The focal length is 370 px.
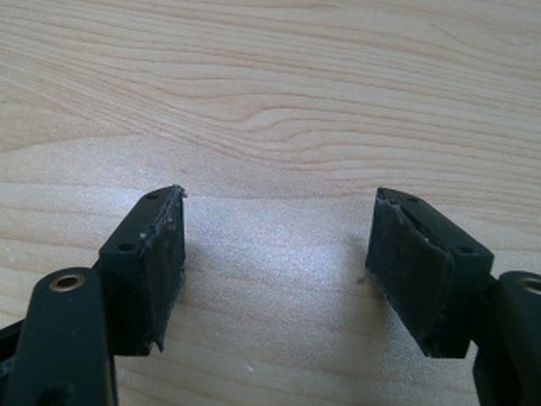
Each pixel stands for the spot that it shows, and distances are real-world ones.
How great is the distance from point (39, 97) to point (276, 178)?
0.095m

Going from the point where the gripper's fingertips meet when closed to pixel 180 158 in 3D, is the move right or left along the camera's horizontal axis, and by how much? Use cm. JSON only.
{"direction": "left", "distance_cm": 3.3}

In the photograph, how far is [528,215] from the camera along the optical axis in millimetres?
122

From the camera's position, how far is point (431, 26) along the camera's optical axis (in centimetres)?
16.6

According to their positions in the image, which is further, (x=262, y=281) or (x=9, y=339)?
(x=262, y=281)

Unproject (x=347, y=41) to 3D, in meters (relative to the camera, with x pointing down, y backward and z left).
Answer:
(-0.069, -0.158, -0.032)

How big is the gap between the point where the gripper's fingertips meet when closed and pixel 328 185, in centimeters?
2.3

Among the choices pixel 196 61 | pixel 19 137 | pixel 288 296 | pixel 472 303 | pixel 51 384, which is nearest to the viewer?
pixel 51 384

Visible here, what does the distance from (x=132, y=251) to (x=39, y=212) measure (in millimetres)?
67

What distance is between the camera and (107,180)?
0.385 feet

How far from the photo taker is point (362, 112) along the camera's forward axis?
139 mm

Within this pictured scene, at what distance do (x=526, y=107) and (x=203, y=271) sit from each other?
0.135m

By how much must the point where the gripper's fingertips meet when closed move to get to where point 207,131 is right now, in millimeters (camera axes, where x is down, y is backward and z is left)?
(-32, -17, 24)

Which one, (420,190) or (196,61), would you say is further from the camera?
(196,61)

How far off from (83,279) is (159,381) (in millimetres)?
42

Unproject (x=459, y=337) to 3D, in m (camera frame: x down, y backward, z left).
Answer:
(0.025, -0.072, -0.036)

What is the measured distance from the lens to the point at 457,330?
71mm

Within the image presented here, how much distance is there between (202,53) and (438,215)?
114 millimetres

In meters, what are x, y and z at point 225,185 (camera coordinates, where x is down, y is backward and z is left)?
(-0.006, -0.120, 0.015)

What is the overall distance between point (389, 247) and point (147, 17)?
14.3 centimetres

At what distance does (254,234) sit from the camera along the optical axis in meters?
0.112

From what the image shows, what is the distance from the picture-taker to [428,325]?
0.072 m

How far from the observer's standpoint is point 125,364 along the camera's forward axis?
9.2 centimetres

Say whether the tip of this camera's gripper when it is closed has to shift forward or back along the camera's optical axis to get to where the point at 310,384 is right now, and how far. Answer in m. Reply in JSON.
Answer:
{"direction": "back", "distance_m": 0.020}

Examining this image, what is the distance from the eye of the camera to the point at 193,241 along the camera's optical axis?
0.359 ft

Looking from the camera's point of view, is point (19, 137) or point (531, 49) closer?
point (19, 137)

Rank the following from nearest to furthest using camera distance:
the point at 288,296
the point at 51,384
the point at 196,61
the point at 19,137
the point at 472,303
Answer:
the point at 51,384 < the point at 472,303 < the point at 288,296 < the point at 19,137 < the point at 196,61
